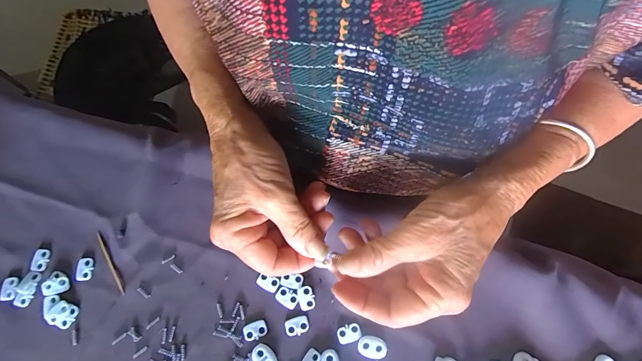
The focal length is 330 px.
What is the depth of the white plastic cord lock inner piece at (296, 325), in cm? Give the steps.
Edges: (284, 325), (309, 325)
Physical size ≈ 2.0 cm
Size in the image = 309 - 284 = 25 px
Distance from the camera = focal length * physical size / size in the image = 330 * 2.0 / 25 = 26.4 cm
